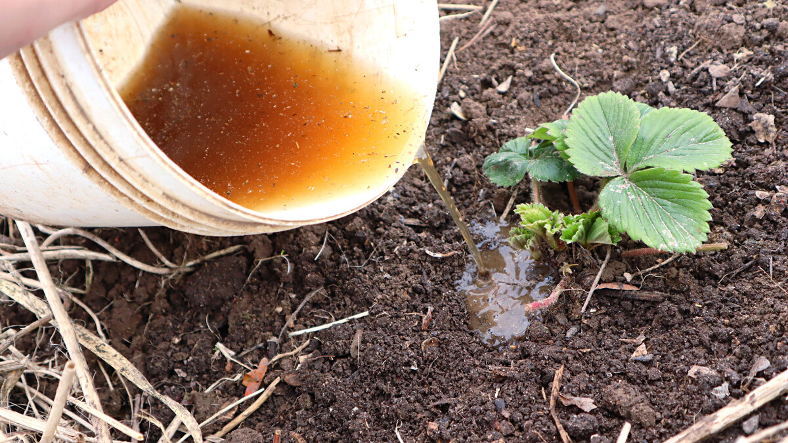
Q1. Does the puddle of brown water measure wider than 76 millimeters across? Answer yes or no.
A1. no

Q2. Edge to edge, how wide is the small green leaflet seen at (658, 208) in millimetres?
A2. It measures about 45 millimeters.

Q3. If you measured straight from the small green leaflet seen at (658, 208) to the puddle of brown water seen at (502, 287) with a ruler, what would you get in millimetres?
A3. My estimate is 114 millimeters.

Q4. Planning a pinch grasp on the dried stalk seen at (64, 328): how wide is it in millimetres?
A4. Something like 9 millimeters.

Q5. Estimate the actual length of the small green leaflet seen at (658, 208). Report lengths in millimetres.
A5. Best guess, 64 millimeters.

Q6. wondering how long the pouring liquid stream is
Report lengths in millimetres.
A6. 95 millimeters.

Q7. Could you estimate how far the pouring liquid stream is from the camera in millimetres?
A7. Close to 518 millimeters.

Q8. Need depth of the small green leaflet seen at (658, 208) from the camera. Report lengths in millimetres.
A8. Roughly 463 millimeters from the viewpoint.

